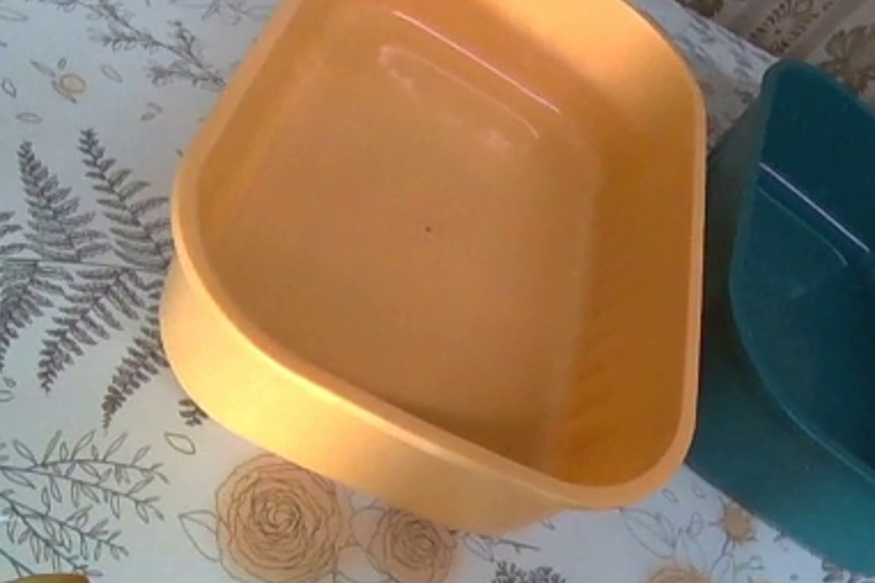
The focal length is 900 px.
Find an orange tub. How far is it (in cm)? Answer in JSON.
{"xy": [453, 191], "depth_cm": 35.8}
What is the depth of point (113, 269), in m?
0.267
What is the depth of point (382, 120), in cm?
35.7
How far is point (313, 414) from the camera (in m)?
0.220
